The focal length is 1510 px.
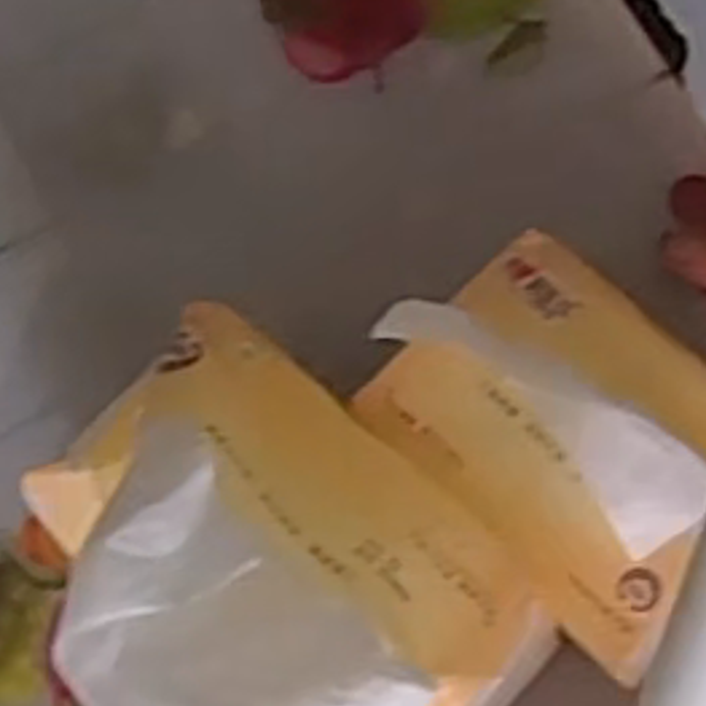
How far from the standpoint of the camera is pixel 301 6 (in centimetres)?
64.4

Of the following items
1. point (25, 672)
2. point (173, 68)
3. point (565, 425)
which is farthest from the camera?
point (173, 68)

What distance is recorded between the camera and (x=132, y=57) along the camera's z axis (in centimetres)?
66.2

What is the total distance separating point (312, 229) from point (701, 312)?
16.3cm

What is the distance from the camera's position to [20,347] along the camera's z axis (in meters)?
0.63

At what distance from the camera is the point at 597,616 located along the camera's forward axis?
484 millimetres

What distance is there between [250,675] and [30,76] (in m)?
0.34

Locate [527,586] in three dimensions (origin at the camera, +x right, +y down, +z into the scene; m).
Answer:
(0.056, 0.076, 0.483)

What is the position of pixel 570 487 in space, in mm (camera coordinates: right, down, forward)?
(72, 44, 493)

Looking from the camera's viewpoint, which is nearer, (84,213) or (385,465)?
(385,465)

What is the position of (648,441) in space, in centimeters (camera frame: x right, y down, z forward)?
(9.4, 2.8, 47.2)

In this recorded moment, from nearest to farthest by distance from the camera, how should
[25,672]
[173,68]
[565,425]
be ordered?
[565,425], [25,672], [173,68]

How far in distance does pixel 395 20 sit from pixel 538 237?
146 mm

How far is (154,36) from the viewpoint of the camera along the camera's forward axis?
0.66 meters

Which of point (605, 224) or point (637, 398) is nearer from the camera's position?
point (637, 398)

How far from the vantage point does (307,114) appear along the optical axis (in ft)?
2.07

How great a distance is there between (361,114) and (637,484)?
0.744 feet

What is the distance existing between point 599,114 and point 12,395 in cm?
26.2

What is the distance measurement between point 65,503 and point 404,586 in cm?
12.1

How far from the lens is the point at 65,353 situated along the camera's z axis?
62.5 cm

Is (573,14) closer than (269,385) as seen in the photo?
No

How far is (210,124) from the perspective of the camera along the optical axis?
64.1cm

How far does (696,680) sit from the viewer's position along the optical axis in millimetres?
360
